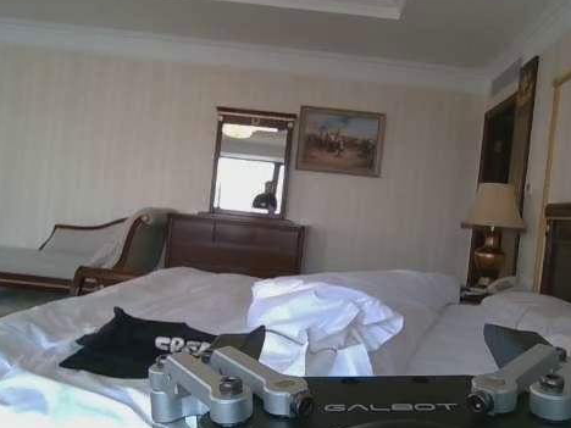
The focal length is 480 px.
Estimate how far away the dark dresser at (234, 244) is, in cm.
393.9
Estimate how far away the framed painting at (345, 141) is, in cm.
442.1
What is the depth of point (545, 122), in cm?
306.2
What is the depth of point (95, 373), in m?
1.007
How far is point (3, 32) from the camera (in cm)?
428.6
